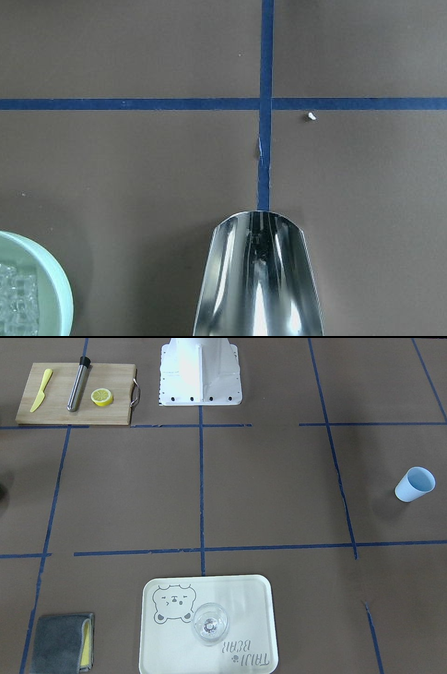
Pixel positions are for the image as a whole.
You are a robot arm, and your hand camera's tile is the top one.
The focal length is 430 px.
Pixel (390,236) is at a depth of 13.4 inches.
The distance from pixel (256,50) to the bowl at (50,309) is 11.1 inches.
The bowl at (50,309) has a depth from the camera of 14.6 inches.
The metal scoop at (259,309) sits 13.0 inches from the camera.
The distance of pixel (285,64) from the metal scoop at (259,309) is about 7.8 inches.
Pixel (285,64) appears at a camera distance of 13.9 inches.
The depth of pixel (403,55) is 13.4 inches.
